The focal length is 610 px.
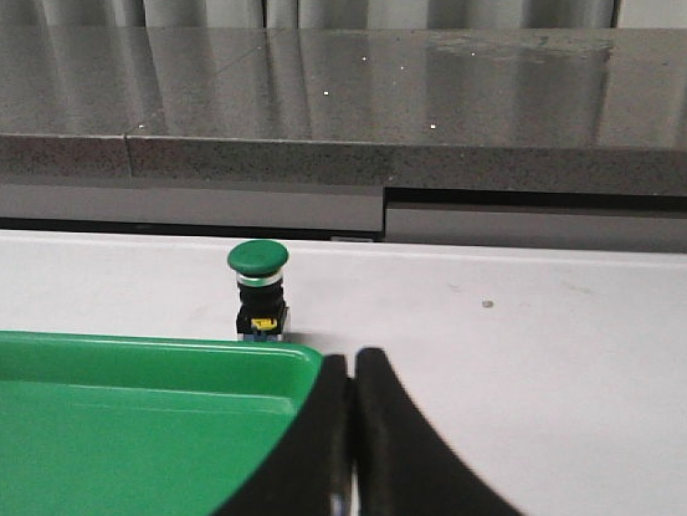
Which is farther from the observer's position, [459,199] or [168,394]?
[459,199]

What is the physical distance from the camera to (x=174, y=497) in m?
0.319

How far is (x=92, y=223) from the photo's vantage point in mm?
590

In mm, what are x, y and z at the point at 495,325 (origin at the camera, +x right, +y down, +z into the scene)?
(110, 49, 447)

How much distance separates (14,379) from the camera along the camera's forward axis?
40.0 cm

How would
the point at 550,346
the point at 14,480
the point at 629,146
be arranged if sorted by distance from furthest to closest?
the point at 629,146 > the point at 550,346 > the point at 14,480

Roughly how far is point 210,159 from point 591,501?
15.02 inches

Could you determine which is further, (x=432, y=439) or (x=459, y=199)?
(x=459, y=199)

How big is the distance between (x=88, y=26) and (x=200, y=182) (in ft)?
2.107

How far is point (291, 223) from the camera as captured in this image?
569 mm

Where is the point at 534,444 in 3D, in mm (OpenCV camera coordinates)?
(107, 104, 349)

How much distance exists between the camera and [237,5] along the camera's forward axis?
0.993 meters

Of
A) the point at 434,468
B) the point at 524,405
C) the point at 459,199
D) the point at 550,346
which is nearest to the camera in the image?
the point at 434,468

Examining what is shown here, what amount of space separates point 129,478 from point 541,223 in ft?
1.258

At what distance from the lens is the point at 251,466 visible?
1.104ft

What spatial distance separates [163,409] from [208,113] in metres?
0.313

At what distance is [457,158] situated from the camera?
50.2 centimetres

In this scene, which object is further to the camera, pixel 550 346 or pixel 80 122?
pixel 80 122

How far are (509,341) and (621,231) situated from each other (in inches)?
7.22

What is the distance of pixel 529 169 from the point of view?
0.499 m

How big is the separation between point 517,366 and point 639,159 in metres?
0.207

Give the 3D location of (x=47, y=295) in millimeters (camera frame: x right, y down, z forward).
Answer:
(-234, 29, 492)

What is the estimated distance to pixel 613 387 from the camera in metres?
0.389
